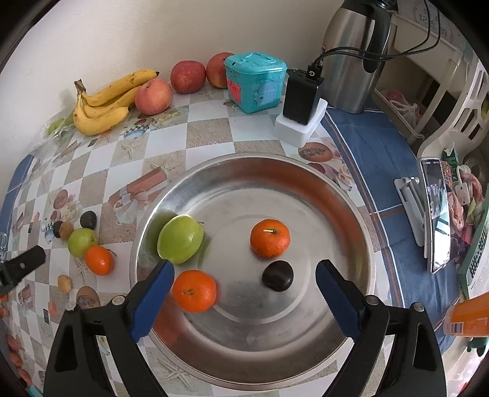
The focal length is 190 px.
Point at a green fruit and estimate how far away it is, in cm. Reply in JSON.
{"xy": [180, 239], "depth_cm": 15.9}
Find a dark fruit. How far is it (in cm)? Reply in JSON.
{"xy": [277, 275], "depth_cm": 15.6}
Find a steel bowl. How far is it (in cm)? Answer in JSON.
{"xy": [244, 159], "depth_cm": 19.6}
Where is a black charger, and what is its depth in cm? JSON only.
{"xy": [301, 95], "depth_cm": 18.5}
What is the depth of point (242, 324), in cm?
15.6
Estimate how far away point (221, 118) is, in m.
0.27
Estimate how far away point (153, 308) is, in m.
0.08
